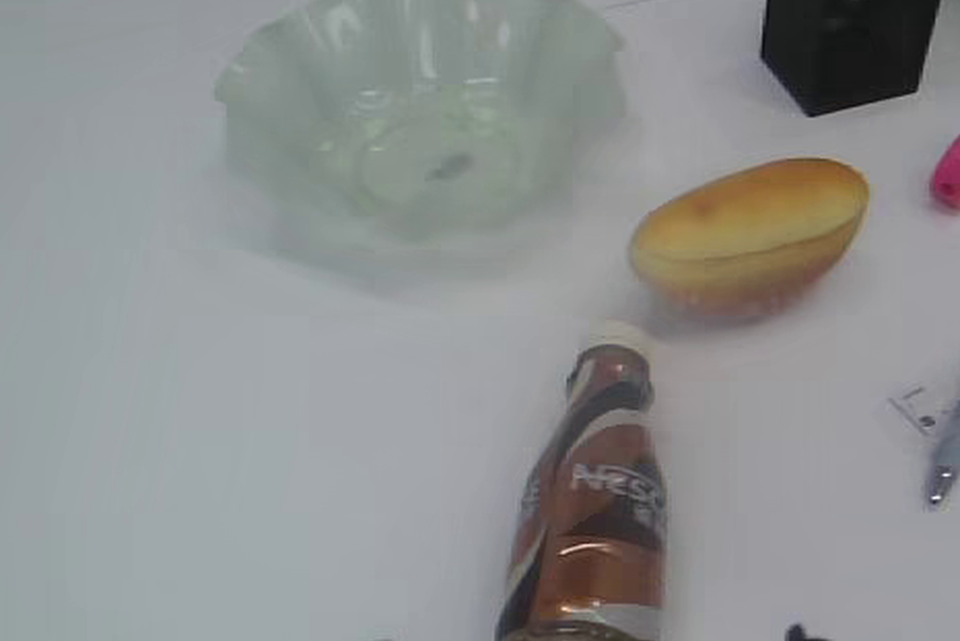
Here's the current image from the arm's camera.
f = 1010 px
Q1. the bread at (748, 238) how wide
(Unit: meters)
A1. It's about 0.06 m across.

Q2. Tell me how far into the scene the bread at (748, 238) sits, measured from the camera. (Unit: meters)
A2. Estimated at 0.45 m.

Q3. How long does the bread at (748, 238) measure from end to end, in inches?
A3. 4 in or so.

